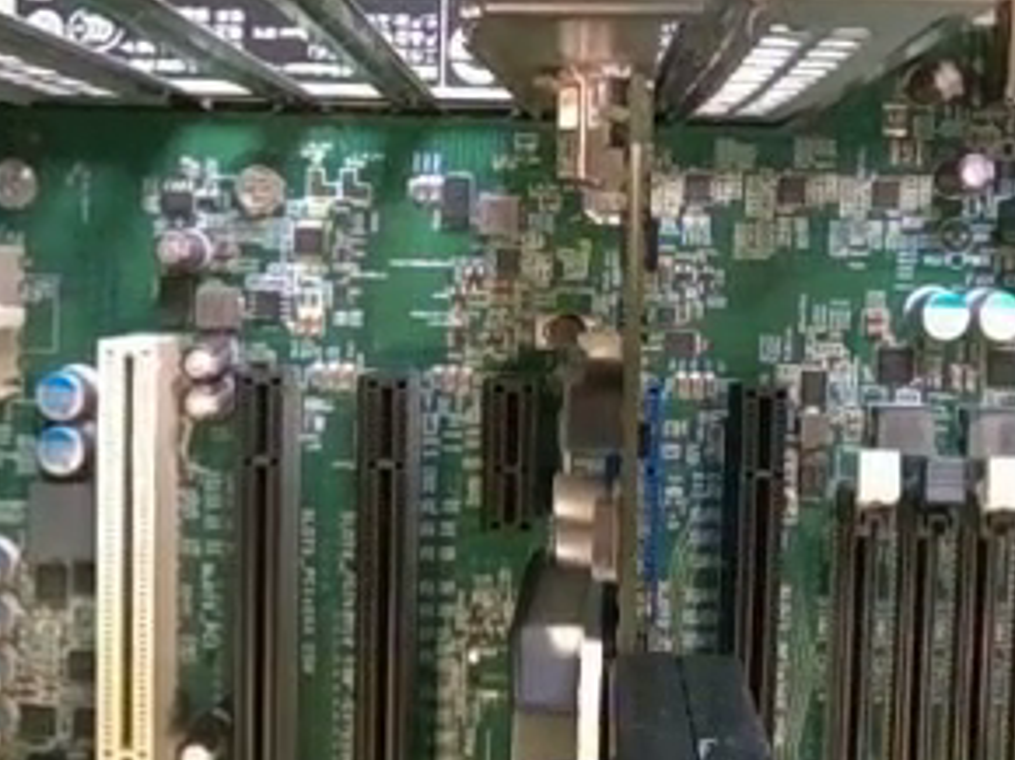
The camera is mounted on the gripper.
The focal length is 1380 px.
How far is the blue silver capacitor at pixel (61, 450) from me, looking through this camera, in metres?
0.23

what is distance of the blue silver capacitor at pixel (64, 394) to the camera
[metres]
0.23

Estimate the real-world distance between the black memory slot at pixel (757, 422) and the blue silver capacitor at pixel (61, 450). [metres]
0.11

